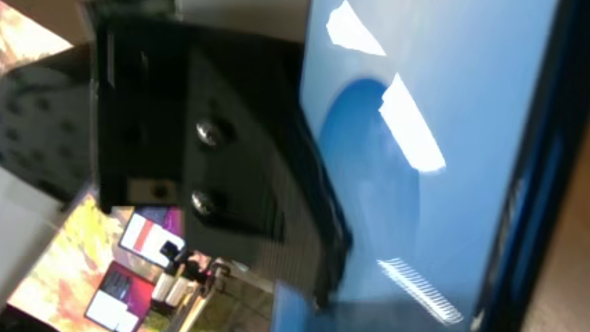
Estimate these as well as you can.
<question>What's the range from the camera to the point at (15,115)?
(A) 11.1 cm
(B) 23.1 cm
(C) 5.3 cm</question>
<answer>B</answer>
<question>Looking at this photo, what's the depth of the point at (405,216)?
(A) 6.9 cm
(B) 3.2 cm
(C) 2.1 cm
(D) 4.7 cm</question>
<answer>A</answer>
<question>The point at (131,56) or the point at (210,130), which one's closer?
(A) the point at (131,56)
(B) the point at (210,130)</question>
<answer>B</answer>
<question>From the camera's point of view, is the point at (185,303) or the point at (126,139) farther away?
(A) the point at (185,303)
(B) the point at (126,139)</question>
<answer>A</answer>
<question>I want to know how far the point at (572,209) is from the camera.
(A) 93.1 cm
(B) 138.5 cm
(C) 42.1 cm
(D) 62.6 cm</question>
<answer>C</answer>
